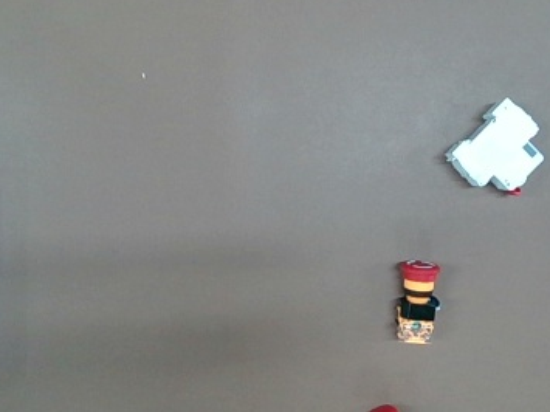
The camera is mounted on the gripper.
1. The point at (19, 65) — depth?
0.608 m.
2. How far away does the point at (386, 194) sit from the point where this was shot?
About 0.586 m.
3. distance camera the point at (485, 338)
0.586 m.
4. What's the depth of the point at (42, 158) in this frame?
It's 0.611 m away.
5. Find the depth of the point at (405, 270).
The point at (405, 270) sits about 0.568 m away.
